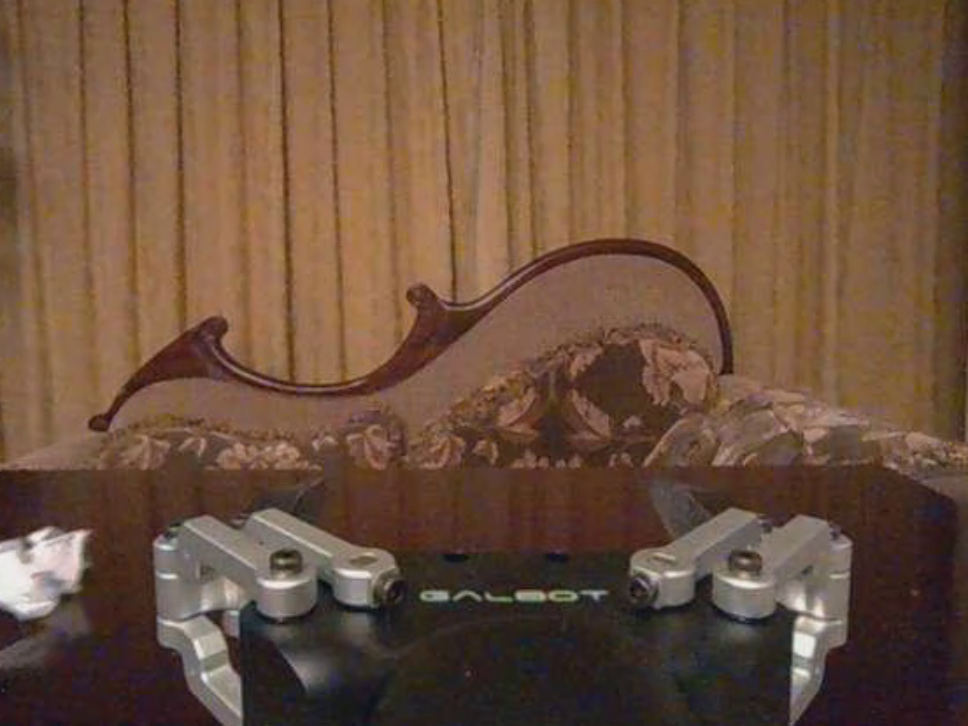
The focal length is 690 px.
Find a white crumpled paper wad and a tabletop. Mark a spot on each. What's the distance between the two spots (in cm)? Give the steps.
White crumpled paper wad: pixel (27, 572), depth ≈ 36.7 cm
Tabletop: pixel (114, 507), depth ≈ 53.8 cm
Gap in the image plane ≈ 3.9 cm
Depth gap = 53.8 - 36.7 = 17.1 cm
Straight-line distance = √(gap in the image plane² + depth gap²) = √(3.9² + 17.1²) = 17.5 cm
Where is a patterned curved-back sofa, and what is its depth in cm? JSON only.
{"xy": [570, 402], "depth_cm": 152.4}
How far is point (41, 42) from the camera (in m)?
2.294
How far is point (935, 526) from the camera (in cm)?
47.8
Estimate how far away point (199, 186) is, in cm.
231.9
